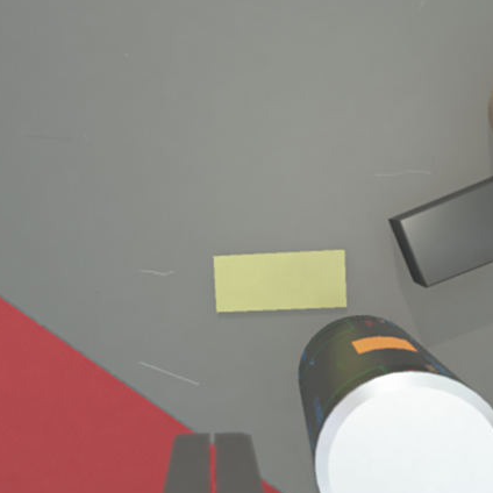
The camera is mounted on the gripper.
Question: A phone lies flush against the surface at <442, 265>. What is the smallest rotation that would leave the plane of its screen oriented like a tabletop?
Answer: Approx. 0 deg.

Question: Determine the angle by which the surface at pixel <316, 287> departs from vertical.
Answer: Approx. 90 deg.

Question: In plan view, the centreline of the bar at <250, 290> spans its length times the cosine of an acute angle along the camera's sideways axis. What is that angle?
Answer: Approx. 3 deg.

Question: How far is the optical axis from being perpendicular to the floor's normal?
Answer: Approx. 86 deg.

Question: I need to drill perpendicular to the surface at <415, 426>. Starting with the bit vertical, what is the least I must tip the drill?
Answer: Approx. 0 deg.

